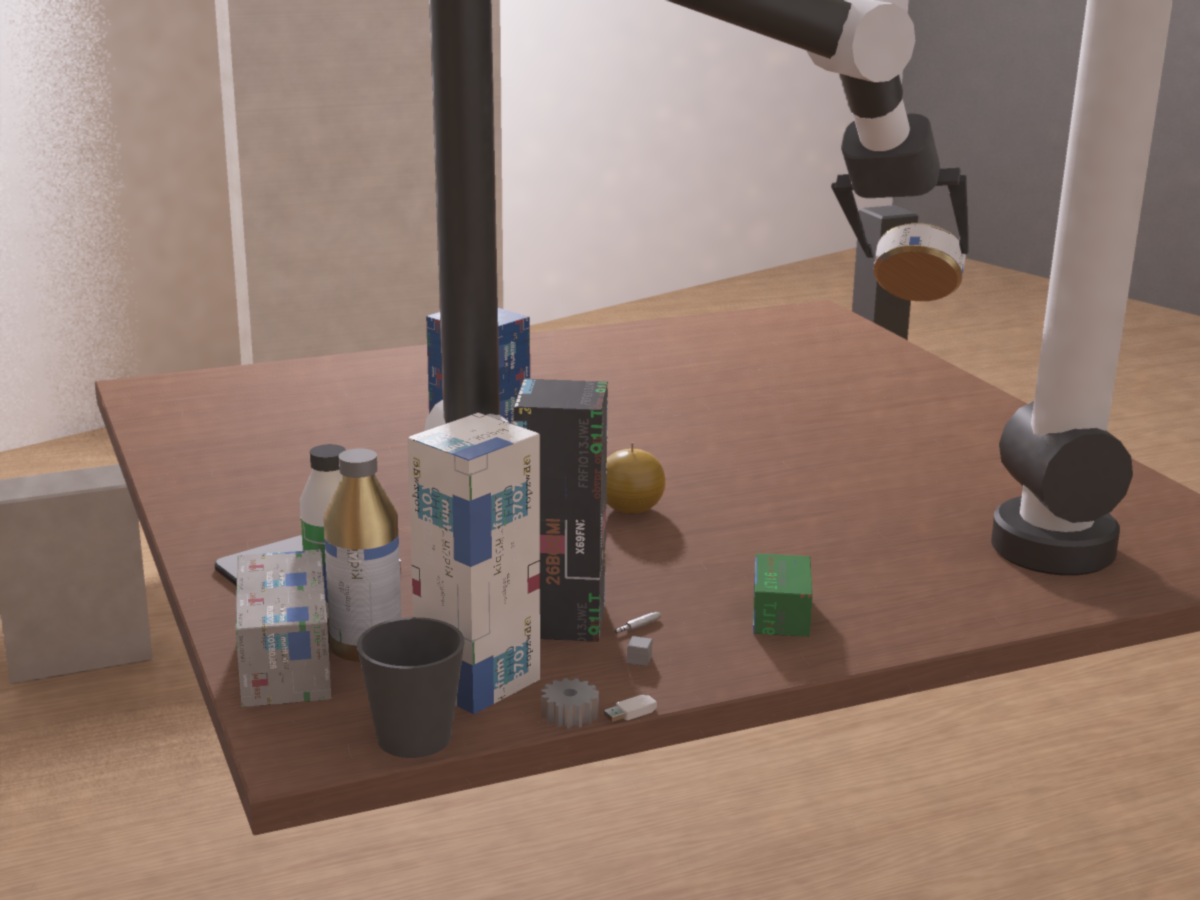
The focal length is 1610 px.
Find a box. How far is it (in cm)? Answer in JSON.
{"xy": [479, 549], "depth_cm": 119.2}
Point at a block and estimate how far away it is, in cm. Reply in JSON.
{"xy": [639, 651], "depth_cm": 130.7}
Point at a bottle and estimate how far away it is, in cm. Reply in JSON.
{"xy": [360, 554], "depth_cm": 127.6}
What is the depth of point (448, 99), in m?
1.27
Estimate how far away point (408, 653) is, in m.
1.21
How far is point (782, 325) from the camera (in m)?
2.19
